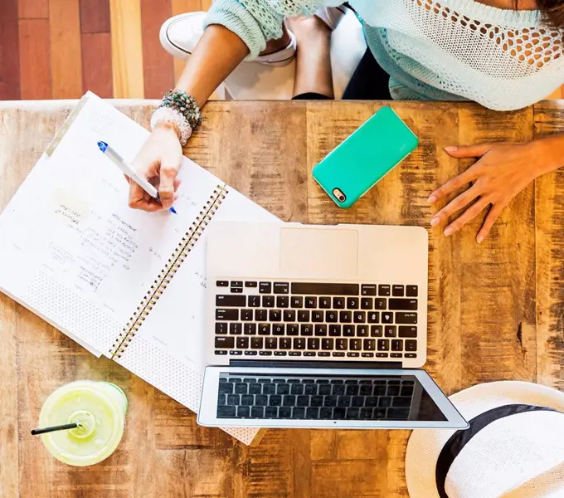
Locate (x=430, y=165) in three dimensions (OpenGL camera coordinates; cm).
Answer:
(23, 13, -81)

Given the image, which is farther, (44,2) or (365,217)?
(44,2)

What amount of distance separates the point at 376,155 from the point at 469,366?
14.3 inches

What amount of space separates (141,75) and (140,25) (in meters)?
0.13

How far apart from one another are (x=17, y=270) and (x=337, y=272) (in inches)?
19.1

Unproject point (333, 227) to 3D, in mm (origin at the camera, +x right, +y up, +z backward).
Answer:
(78, 32, -789)

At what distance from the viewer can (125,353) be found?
782 millimetres

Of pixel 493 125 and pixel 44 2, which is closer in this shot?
pixel 493 125

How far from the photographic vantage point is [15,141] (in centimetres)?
80

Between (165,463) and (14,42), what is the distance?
115 centimetres

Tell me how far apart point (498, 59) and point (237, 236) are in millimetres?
435

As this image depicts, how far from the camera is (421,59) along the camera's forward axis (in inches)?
28.9

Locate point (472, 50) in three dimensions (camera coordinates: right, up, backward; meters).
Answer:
(0.25, 0.27, -0.69)

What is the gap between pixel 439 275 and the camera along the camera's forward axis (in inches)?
32.0

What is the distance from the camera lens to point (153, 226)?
2.61 ft

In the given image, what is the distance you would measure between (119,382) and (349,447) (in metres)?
0.37

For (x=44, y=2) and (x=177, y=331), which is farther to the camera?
(x=44, y=2)

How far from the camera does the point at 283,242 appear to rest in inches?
30.8

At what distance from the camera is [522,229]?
32.2 inches

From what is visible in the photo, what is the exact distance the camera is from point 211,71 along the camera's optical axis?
2.59ft

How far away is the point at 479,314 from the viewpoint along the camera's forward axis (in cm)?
82
